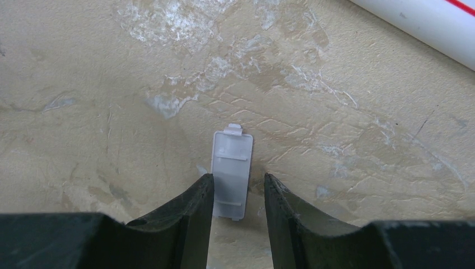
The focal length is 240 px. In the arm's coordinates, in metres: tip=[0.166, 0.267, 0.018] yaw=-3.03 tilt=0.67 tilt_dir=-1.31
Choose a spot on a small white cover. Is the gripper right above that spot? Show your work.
Small white cover: pixel (231, 142)
Going straight down, the gripper lands at: (239, 178)
Error right in the picture ~ -0.005 m
Error up in the picture ~ 0.023 m
Picture right, in the arm's axes = (cos(yaw), sin(yaw)) = (cos(-3.03), sin(-3.03)) = (-0.994, -0.111)
Picture up, in the arm's axes = (-sin(yaw), cos(yaw)) = (0.111, -0.994)
Move = error right * picture right + error up * picture up = -0.005 * (-0.994, -0.111) + 0.023 * (0.111, -0.994) = (0.008, -0.022) m
Target = tip + move = (0.166, 0.267) + (0.008, -0.022) = (0.174, 0.245) m
Distance to move = sqrt(0.008**2 + (-0.022)**2) = 0.023 m
Lined up (within 0.02 m)? 0.023 >= 0.02, so no
